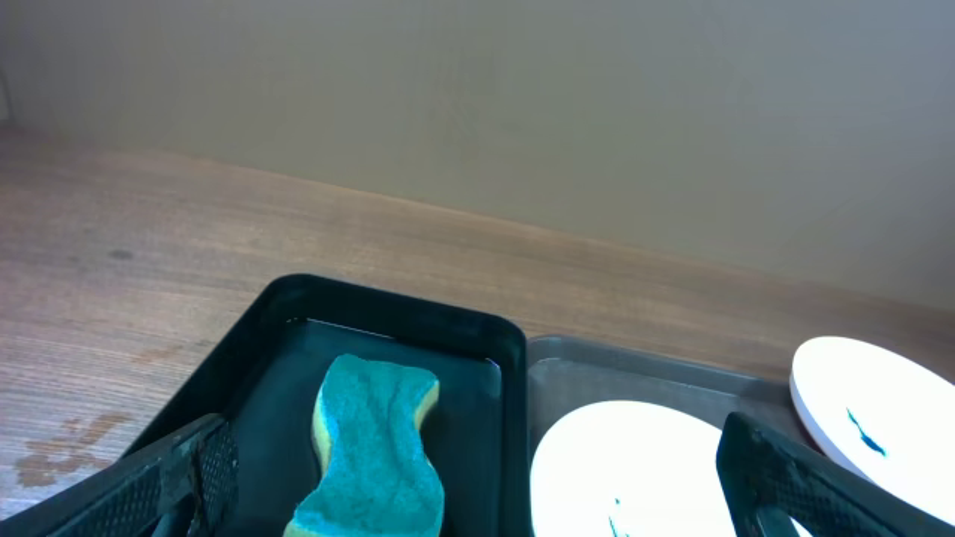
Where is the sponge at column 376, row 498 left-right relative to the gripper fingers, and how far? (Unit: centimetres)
Estimate: 5 cm to the left.
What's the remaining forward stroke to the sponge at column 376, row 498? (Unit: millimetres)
Roughly 84 mm ahead of the tips.
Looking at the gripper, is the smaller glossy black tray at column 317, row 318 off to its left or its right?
Left, no doubt.
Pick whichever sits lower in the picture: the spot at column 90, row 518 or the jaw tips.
The spot at column 90, row 518 is lower in the picture.
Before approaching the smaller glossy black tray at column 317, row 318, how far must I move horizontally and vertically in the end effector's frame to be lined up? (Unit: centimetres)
Shift 12 cm to the left and 12 cm down.
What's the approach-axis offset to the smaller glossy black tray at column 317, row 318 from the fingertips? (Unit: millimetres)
Close to 240 mm.
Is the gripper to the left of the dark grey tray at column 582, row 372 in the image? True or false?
True.
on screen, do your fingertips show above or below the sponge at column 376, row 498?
The fingertips appear above the sponge at column 376, row 498 in the photo.
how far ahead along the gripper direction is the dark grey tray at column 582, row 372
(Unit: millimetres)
241 mm in the pointing direction.
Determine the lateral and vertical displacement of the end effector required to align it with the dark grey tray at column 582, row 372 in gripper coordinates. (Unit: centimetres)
Aligning the claw with the dark grey tray at column 582, row 372 in the end effector's frame takes 8 cm to the right and 17 cm down.
